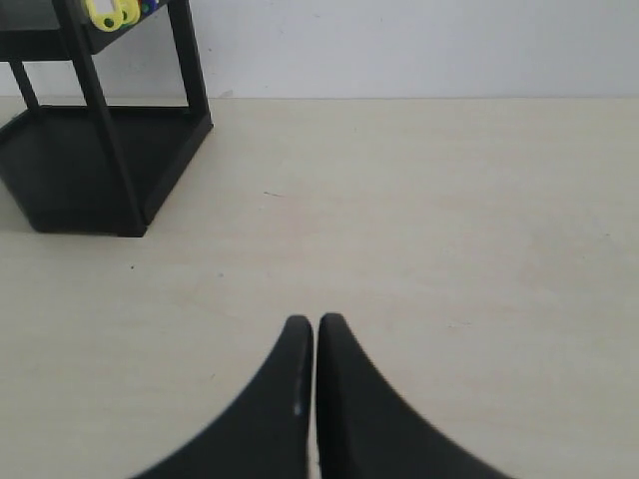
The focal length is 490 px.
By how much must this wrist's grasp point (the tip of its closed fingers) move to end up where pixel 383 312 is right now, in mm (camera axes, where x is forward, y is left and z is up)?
(227, -47, -34)

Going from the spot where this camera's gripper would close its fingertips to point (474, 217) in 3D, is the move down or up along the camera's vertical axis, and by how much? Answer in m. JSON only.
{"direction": "up", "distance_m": 0.034}

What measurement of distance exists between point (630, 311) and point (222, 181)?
1.211ft

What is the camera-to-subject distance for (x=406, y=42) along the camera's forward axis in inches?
23.91

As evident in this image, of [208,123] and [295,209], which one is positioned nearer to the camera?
[295,209]

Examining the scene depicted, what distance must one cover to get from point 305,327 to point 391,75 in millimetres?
577

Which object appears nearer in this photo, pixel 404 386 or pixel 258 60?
pixel 404 386

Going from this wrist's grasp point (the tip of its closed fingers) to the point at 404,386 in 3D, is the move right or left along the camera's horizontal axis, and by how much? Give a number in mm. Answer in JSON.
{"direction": "right", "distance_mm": 53}

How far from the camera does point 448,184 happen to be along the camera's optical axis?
477 millimetres

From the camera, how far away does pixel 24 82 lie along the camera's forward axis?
587mm

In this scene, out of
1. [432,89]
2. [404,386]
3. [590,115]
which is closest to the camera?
[404,386]

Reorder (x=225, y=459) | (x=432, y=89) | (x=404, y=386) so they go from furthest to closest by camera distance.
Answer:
(x=432, y=89), (x=404, y=386), (x=225, y=459)

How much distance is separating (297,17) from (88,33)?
316 millimetres

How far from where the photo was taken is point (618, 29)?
0.561 metres

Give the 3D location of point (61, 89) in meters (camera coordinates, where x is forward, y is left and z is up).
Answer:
(0.719, 0.372, 0.188)

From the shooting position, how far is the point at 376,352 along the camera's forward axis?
320mm

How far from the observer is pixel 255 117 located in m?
0.636

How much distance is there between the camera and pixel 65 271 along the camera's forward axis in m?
0.406

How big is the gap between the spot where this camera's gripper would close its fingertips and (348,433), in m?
0.051

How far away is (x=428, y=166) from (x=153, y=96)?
417mm

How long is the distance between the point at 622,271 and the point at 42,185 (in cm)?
51.9

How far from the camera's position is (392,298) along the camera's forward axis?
35.7cm

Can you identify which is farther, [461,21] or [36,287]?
[461,21]

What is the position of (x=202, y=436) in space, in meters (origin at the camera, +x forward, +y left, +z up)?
(0.068, 0.016, -0.030)

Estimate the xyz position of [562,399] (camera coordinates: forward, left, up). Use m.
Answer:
(0.286, -0.141, -0.104)

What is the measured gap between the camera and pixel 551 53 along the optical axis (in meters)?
0.588

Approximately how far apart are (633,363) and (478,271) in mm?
112
